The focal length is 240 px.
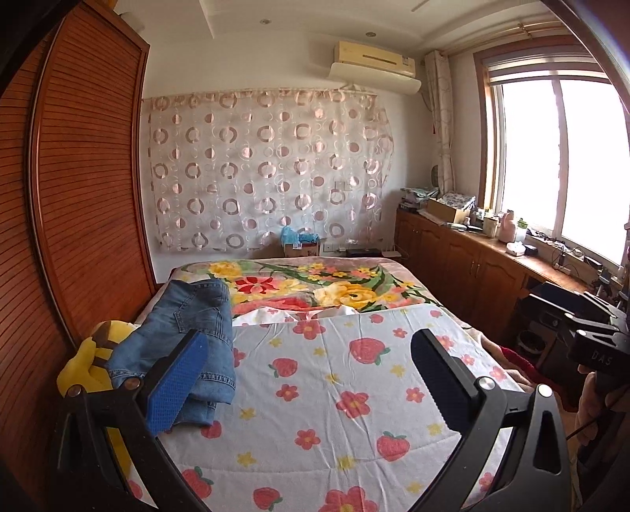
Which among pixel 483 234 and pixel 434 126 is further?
pixel 434 126

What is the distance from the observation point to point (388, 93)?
6.043 ft

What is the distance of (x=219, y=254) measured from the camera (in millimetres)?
2154

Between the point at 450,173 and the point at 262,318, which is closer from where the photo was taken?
the point at 262,318

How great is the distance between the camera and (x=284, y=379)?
0.377 meters

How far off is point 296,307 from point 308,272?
1.319 ft

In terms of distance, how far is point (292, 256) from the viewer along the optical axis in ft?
6.680

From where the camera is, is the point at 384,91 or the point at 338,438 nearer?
the point at 338,438

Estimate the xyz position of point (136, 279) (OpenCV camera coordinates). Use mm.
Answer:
(-863, 70, 994)

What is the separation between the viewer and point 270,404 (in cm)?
32.4

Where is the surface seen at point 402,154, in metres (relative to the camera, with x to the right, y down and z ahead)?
(0.922, -1.099, 2.113)

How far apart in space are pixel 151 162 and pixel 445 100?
2.738 meters

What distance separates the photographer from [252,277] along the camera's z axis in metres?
1.321

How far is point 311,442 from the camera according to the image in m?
0.265

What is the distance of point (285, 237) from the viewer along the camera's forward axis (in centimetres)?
215.2

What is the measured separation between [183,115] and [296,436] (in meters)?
2.260

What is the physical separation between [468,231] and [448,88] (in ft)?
4.660

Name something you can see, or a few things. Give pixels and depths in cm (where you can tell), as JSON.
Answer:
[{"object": "glossy slatted-wood wardrobe", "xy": [87, 189]}, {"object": "matt printed cotton quilt", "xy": [335, 398], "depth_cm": 34.0}]
